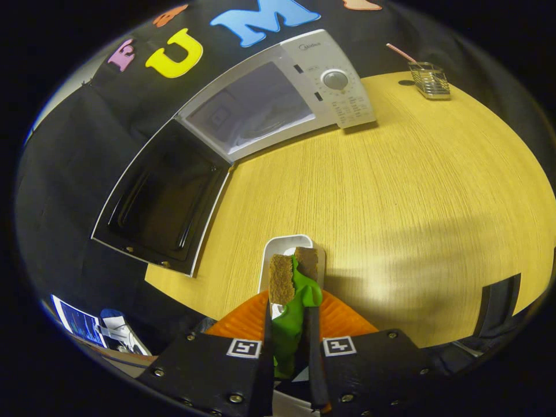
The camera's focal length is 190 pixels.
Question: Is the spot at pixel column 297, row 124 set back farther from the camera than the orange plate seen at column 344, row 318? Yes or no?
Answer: Yes.

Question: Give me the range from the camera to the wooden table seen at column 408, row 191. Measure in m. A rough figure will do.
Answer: 0.23 m.

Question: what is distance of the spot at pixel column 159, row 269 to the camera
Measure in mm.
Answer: 520 mm.

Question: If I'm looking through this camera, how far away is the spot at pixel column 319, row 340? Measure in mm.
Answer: 66 mm.

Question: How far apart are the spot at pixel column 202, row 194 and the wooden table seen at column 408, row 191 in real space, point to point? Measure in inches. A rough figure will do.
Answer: 17 in.

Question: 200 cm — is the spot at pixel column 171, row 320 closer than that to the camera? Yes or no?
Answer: Yes.

